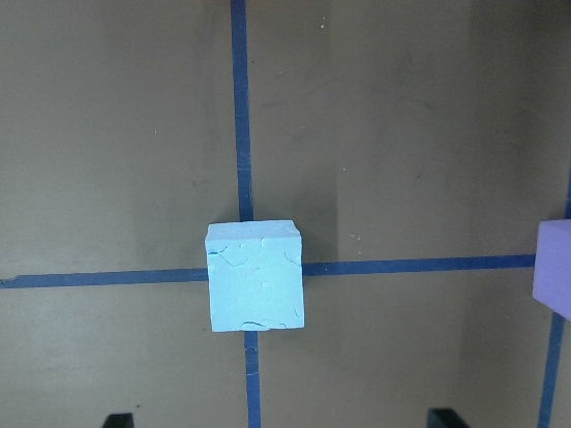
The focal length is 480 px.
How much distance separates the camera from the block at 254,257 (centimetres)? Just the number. 29.6
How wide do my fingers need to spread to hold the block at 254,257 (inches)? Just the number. 2.2
